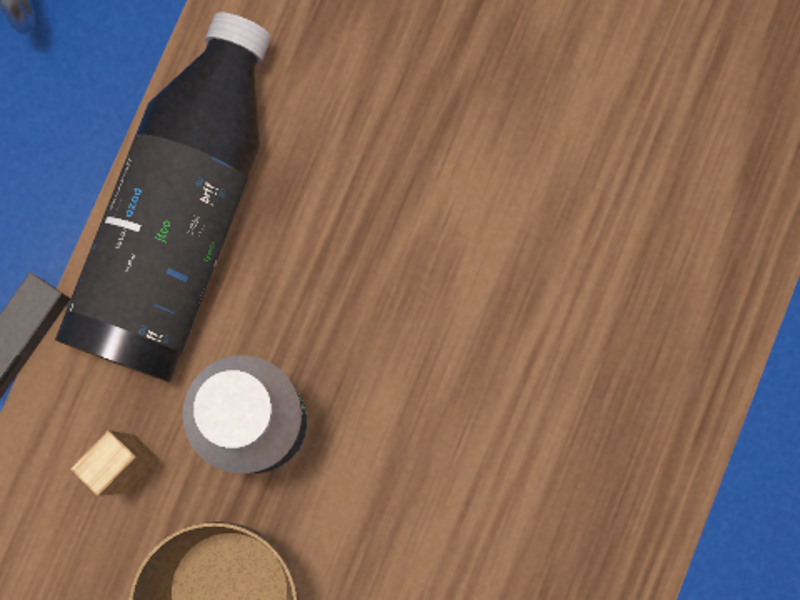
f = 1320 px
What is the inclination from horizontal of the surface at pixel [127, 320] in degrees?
10

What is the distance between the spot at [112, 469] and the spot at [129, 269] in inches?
3.7

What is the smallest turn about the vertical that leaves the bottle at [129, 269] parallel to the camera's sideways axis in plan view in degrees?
70

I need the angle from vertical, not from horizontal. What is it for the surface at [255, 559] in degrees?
90

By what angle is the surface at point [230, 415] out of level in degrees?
0

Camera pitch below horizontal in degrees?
82

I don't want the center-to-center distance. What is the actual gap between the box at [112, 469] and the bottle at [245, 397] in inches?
1.1

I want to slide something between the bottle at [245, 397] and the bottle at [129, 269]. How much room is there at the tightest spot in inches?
0.8

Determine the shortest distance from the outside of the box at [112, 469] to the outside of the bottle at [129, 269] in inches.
1.2

